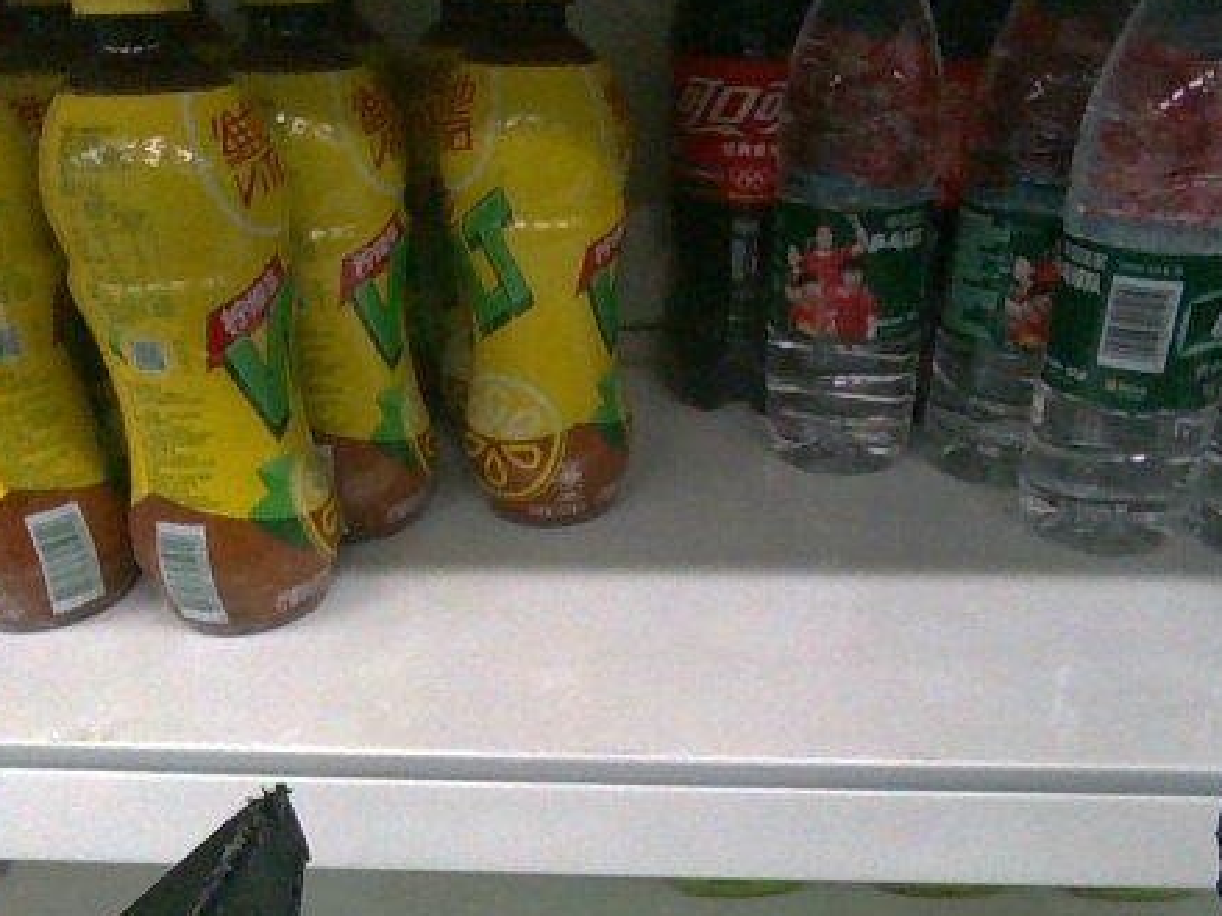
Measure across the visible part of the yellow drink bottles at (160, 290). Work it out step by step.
True size ≈ 6.0 cm
Opposite edges: (80, 311), (288, 258)
Size in pixels = √((288 − 80)² + (311 − 258)²) = 215 px
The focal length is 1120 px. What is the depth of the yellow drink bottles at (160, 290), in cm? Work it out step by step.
Depth = focal length × true size / size in pixels = 1120 × 6.0 / 215 = 31.3 cm
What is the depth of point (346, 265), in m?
0.38
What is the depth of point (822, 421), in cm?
47.7
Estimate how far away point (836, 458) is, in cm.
48.5
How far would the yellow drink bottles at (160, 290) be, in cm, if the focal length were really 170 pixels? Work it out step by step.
Depth = focal length × true size / size in pixels = 170 × 6.0 / 215 = 4.7 cm
